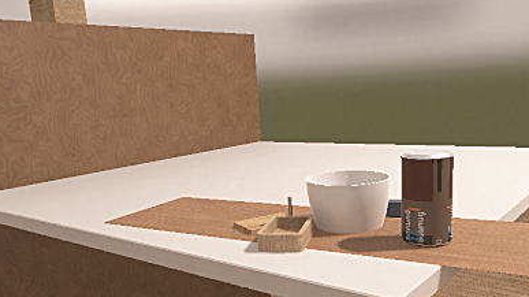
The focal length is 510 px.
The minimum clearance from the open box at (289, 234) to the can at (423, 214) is 12.7 cm.
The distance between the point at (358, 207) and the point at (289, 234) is 12.1 cm.
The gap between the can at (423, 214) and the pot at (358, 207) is 4.2 cm.
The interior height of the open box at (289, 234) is 1.8 cm.
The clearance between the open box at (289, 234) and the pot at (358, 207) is 1.0 cm.
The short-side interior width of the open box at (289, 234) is 5.1 cm.
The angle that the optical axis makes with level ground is 7°.
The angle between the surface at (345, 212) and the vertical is 11°.
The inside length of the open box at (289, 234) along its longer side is 8.7 cm.
